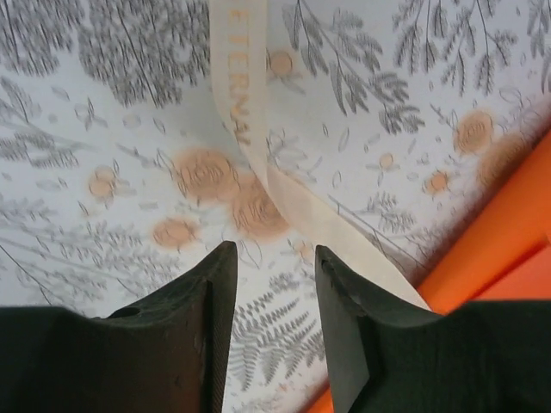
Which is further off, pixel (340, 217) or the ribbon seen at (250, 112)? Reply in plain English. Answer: I'd go with pixel (340, 217).
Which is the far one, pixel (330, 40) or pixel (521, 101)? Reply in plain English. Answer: Pixel (521, 101) is further.
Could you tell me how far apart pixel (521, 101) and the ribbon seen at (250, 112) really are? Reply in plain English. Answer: The distance is about 0.181 metres.
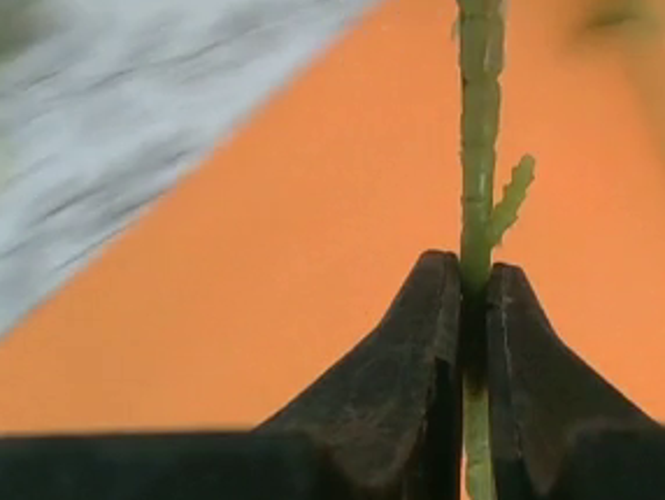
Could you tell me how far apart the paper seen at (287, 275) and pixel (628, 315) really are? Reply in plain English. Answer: The distance is about 0.142 metres.
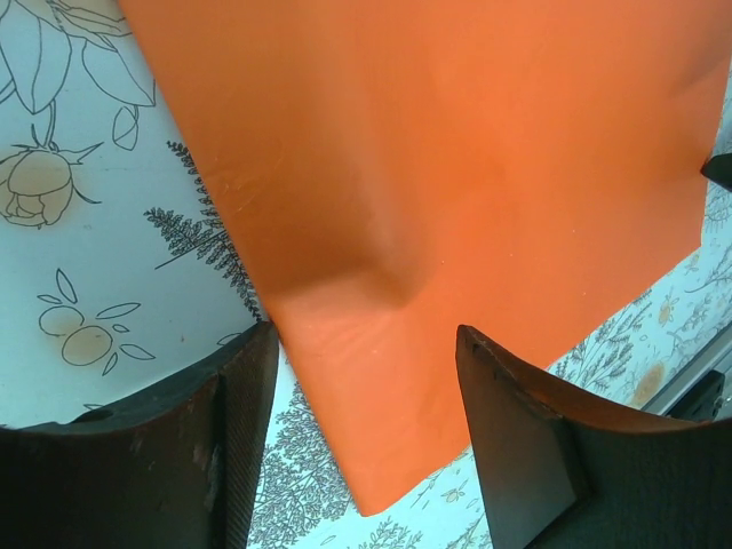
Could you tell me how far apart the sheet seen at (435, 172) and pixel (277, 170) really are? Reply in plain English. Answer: The distance is about 0.060 metres.
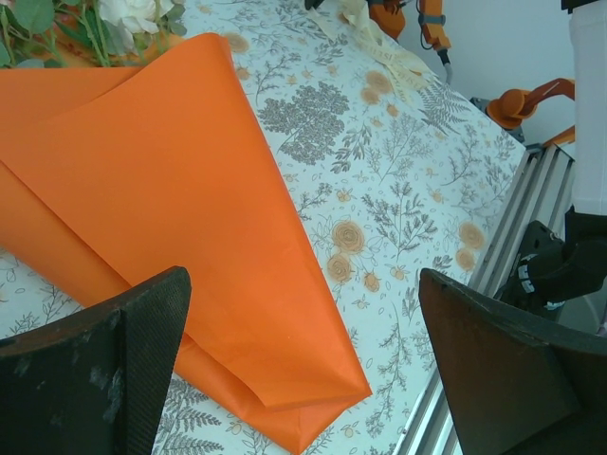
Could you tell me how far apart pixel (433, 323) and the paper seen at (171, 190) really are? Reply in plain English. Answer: The distance is about 0.258 metres.
